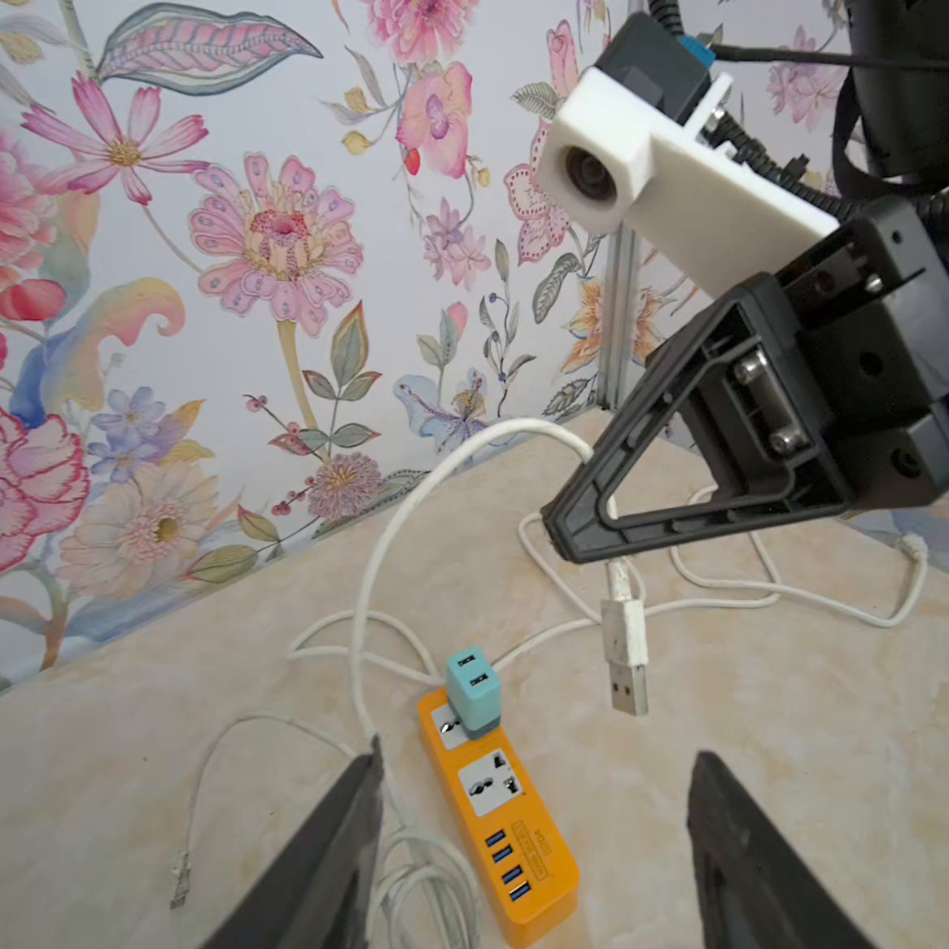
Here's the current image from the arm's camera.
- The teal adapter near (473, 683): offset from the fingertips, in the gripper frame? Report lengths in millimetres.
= left by 45, down by 203, forward by 215
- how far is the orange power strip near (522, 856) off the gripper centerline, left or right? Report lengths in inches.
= left by 0.4
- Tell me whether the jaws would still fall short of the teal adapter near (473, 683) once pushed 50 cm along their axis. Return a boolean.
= false
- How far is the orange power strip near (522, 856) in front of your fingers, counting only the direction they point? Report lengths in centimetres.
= 13.6
